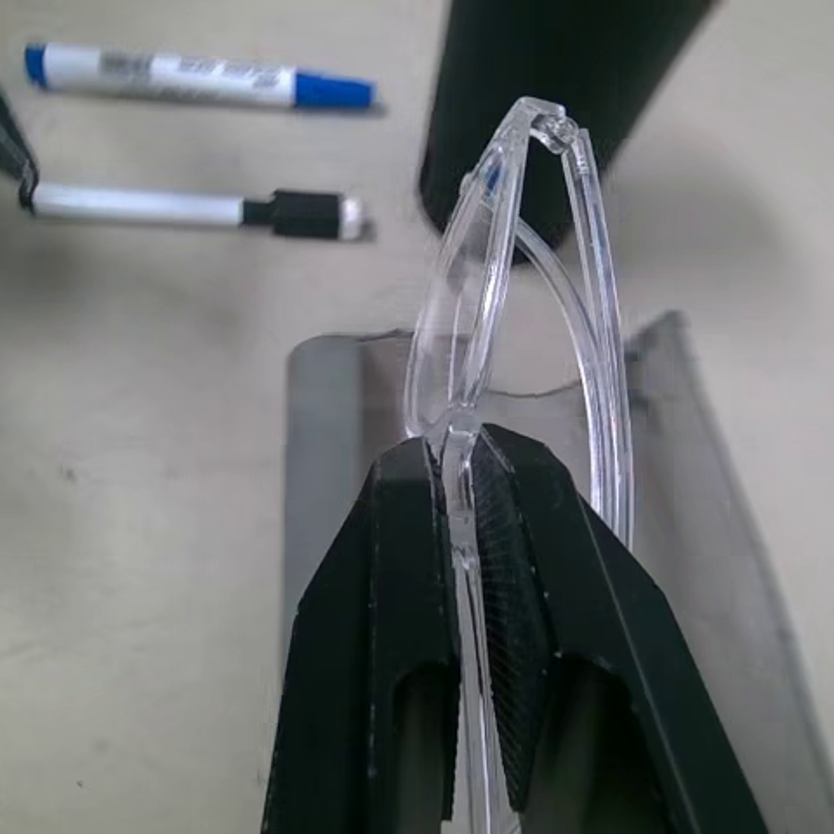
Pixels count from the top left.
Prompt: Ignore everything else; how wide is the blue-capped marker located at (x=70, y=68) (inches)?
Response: Roughly 0.6 in.

